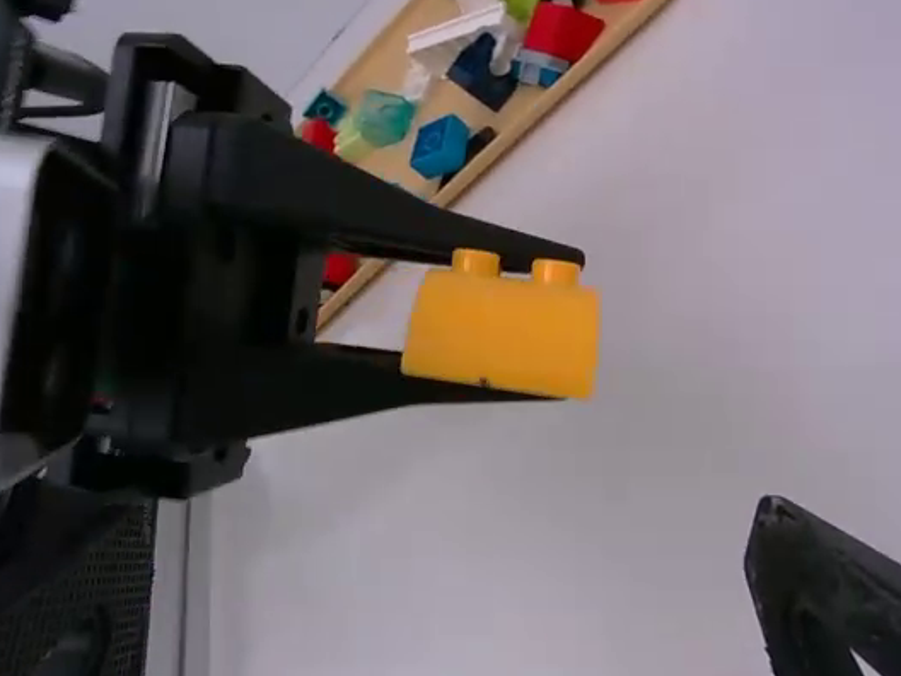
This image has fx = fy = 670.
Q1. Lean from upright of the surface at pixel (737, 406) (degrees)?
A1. ~90 deg.

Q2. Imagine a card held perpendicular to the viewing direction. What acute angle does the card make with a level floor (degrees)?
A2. ~50 deg.

